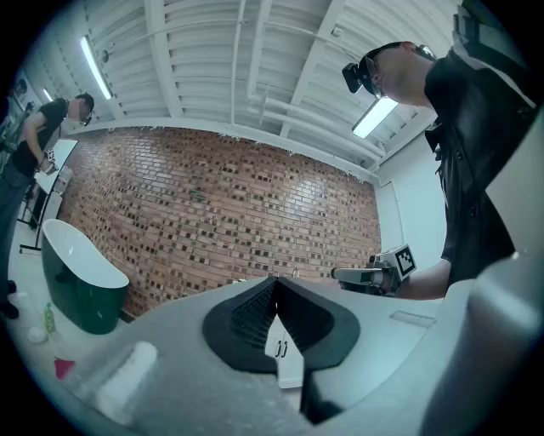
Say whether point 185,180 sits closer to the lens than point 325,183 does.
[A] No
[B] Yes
B
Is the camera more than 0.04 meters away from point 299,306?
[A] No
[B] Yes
B
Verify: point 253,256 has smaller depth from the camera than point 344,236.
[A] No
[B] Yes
B
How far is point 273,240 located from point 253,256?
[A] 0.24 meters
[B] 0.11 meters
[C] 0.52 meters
A
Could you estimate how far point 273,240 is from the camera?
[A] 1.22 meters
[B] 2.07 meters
A
